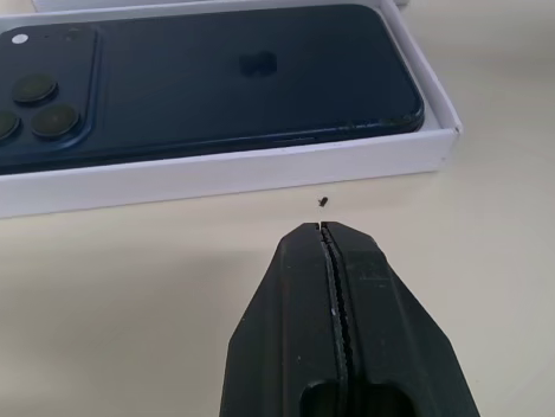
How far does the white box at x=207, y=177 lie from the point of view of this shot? 6.0 inches
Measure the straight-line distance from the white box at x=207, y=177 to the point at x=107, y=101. 1.9 inches
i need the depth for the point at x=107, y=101 6.4 inches
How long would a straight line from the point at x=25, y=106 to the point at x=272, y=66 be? 3.5 inches
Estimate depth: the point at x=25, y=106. 6.2 inches
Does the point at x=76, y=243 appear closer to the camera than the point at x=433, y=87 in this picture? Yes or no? yes
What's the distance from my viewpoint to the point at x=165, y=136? 6.0 inches
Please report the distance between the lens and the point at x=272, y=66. 7.0 inches
